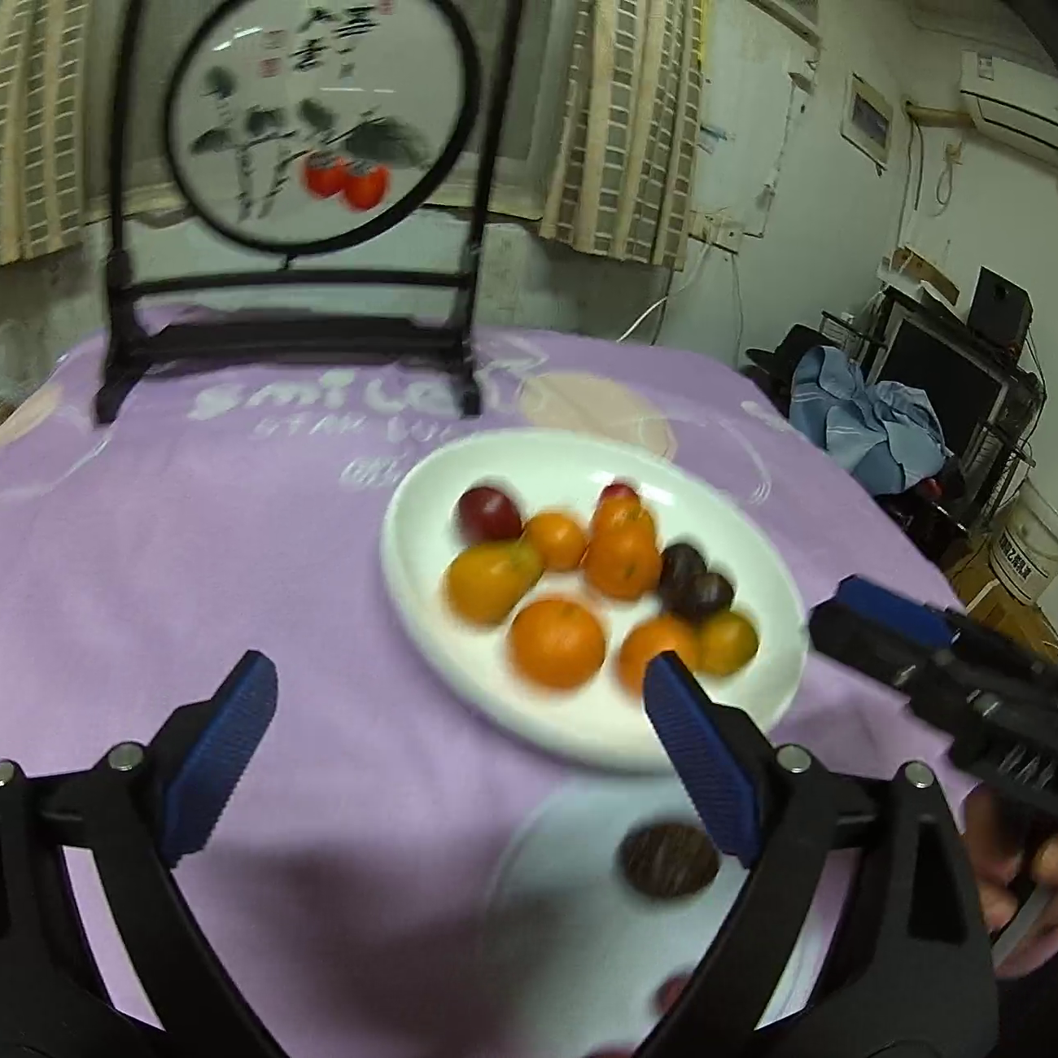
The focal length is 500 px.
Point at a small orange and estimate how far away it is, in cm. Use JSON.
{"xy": [555, 637], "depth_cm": 20.6}
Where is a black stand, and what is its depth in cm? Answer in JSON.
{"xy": [311, 336], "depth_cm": 43.9}
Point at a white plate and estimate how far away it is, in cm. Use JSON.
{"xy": [605, 714], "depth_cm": 21.5}
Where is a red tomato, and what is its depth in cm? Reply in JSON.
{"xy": [365, 189], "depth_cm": 34.2}
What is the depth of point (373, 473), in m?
0.345
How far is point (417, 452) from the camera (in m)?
0.371
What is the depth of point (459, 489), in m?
0.317
